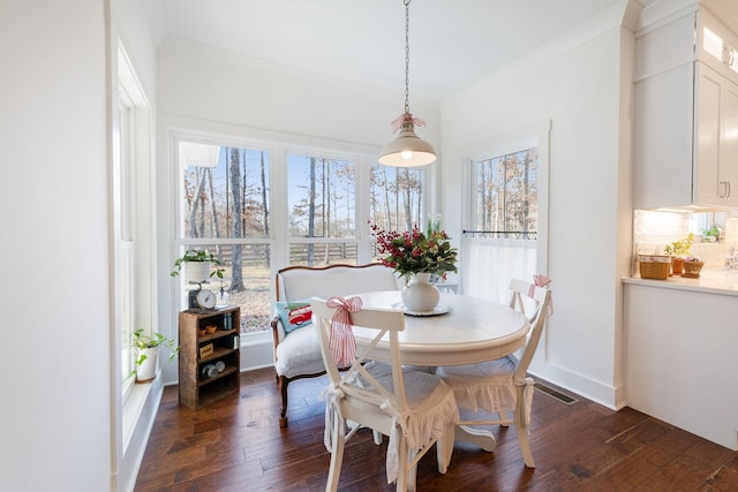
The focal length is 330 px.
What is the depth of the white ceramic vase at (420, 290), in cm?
187.4
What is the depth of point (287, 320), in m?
2.543
